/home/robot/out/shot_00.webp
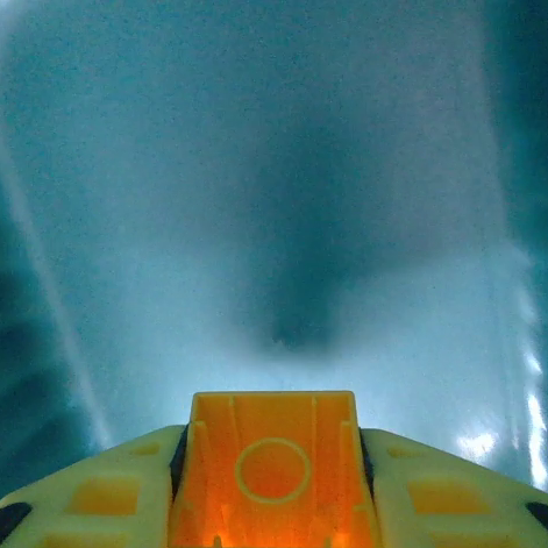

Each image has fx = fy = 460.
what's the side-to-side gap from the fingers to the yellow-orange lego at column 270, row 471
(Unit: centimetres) left 0.1 centimetres
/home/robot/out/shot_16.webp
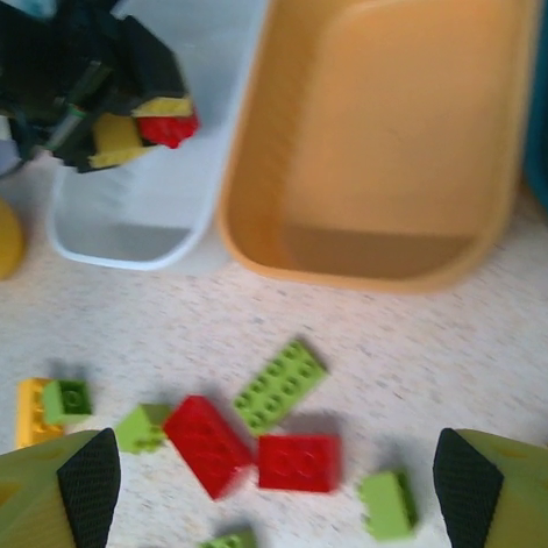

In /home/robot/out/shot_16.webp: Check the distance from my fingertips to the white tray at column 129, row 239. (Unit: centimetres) 34.2 centimetres
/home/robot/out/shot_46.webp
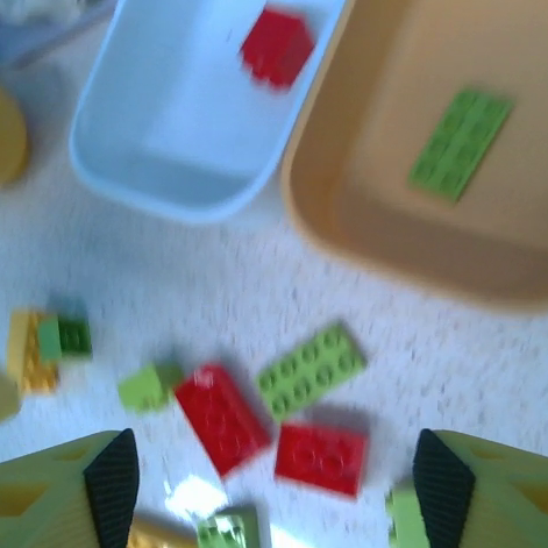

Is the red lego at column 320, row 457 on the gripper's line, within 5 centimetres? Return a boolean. false
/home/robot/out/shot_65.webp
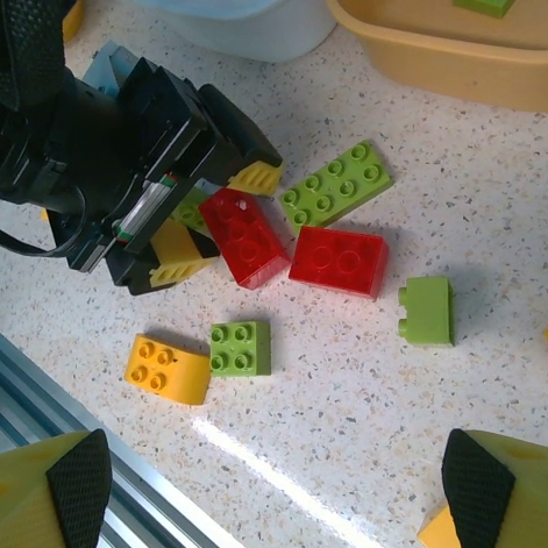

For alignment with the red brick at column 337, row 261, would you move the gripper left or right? right
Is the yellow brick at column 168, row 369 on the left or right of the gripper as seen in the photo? left
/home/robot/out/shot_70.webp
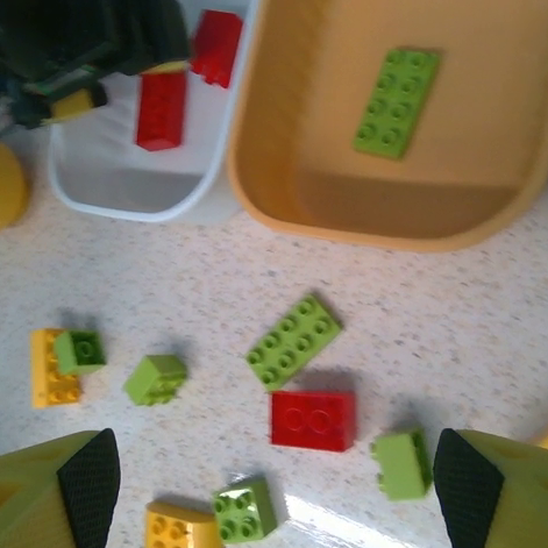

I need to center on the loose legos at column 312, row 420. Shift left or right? right
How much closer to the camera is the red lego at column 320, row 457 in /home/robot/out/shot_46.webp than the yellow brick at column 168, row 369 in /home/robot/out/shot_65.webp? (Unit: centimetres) 3.8 centimetres
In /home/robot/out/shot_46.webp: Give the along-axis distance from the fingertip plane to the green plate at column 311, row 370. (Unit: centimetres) 15.4 centimetres
